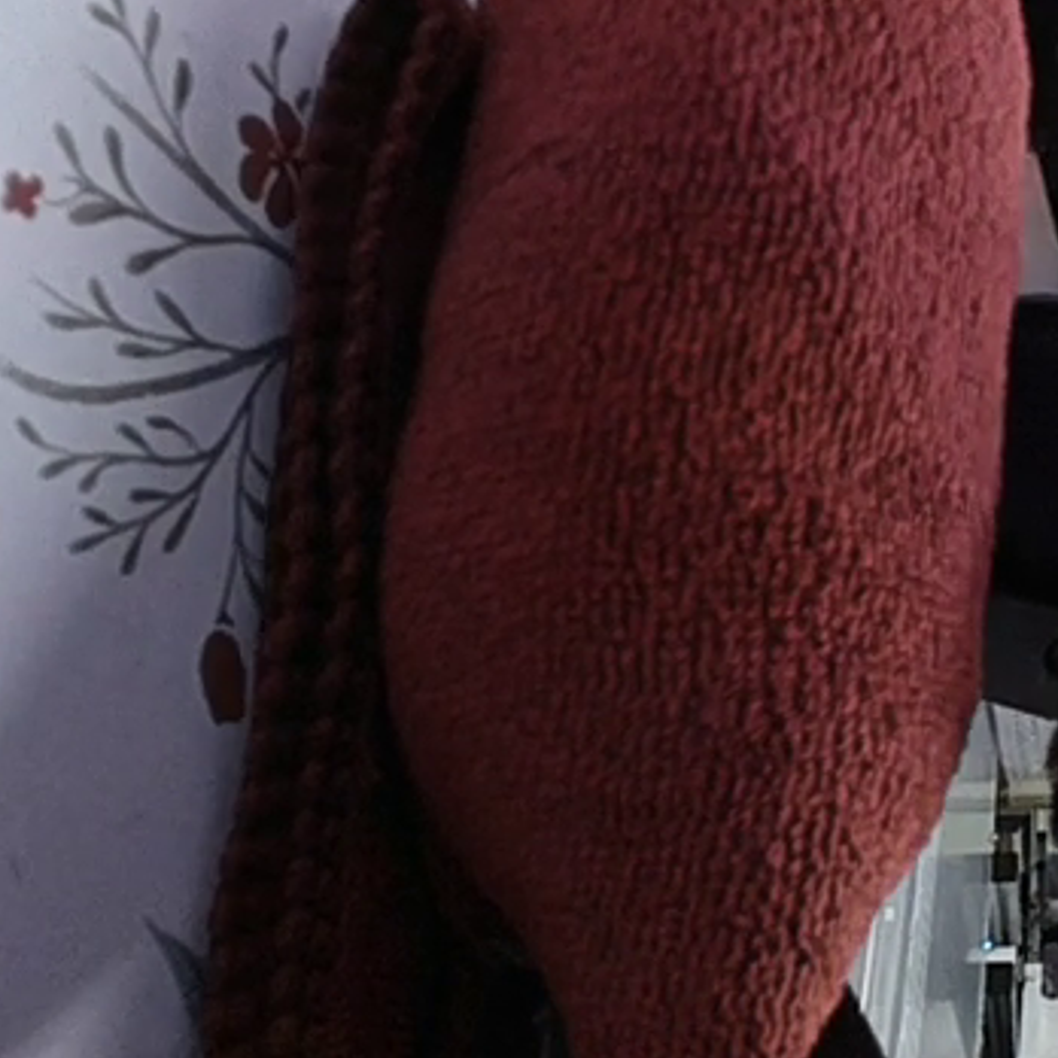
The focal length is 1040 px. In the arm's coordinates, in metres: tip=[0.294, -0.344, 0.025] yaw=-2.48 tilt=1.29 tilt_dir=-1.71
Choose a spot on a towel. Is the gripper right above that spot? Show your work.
Towel: at (639, 478)
Where the gripper would land: (429, 930)
Offset right in the picture ≈ -0.038 m (as if seen from straight overhead; perspective puts the point's pixel right of the landing spot)
Offset up in the picture ≈ 0.039 m
Picture right, in the arm's axes = (cos(yaw), sin(yaw)) = (cos(-2.48), sin(-2.48)) = (-0.789, -0.614)
Picture up, in the arm's axes = (-sin(yaw), cos(yaw)) = (0.614, -0.789)
Move = offset right × picture right + offset up × picture up = -0.038 × (-0.789, -0.614) + 0.039 × (0.614, -0.789) = (0.054, -0.007) m
Target = tip + move = (0.294, -0.344) + (0.054, -0.007) = (0.348, -0.351) m
Length of the move = √(0.054² + (-0.007)²) = 0.054 m
Lined up (within 0.02 m)? 0.054 ≥ 0.02, so no
